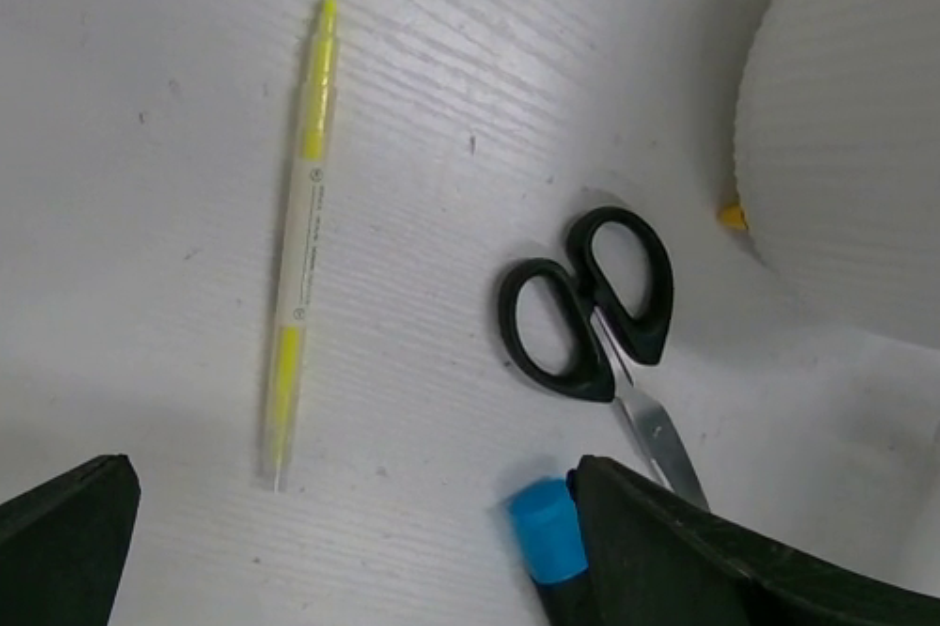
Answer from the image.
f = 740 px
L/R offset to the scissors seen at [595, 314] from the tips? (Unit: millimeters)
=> That's 78 mm right.
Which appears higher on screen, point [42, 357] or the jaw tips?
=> Point [42, 357] is higher in the frame.
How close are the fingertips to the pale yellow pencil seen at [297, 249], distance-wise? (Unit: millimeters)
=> The fingertips are 93 mm from the pale yellow pencil seen at [297, 249].
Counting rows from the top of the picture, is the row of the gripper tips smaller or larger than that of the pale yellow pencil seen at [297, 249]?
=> The row number is larger for the gripper tips.
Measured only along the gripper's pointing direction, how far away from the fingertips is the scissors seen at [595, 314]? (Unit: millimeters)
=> 95 mm in the pointing direction.
